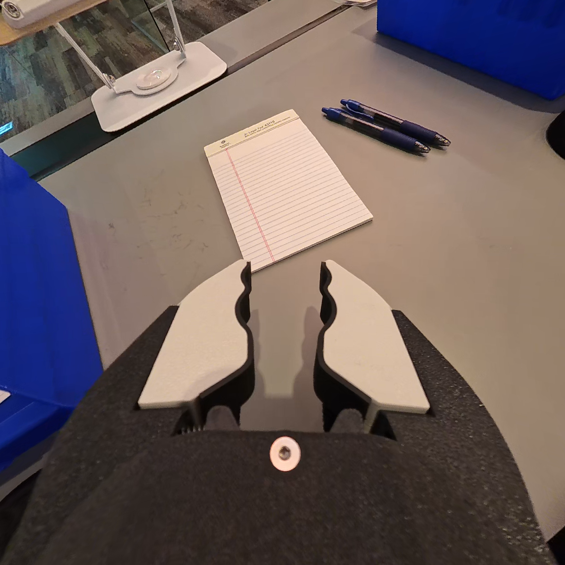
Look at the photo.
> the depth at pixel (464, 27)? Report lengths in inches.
Roughly 10.6 inches from the viewpoint.
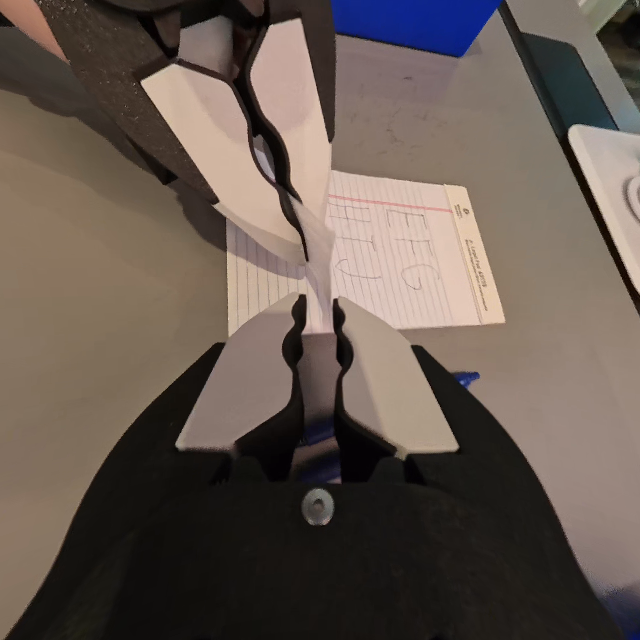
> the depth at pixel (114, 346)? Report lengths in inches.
Roughly 5.8 inches from the viewpoint.
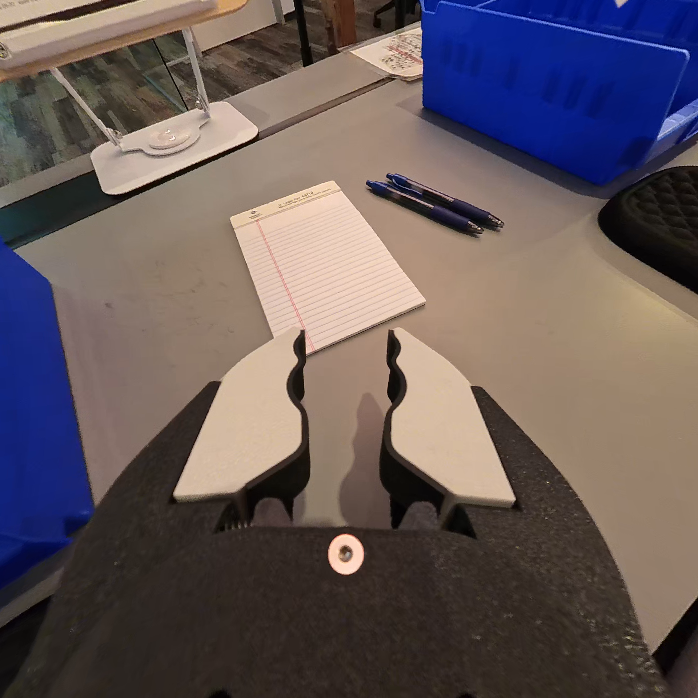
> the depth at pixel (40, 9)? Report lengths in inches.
Roughly 10.2 inches from the viewpoint.
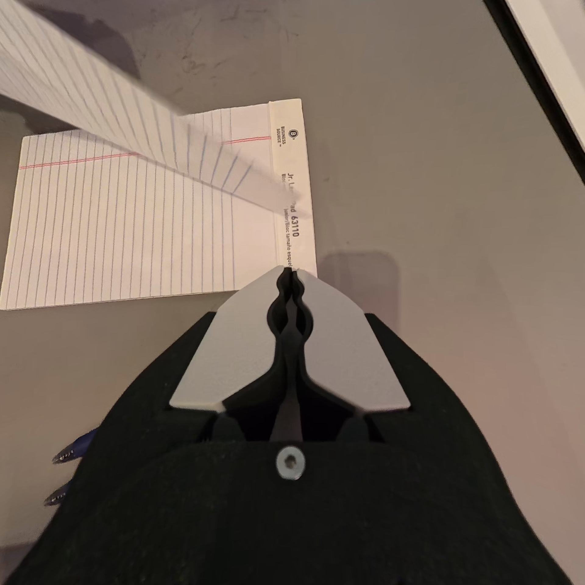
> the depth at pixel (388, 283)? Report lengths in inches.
Roughly 5.7 inches from the viewpoint.
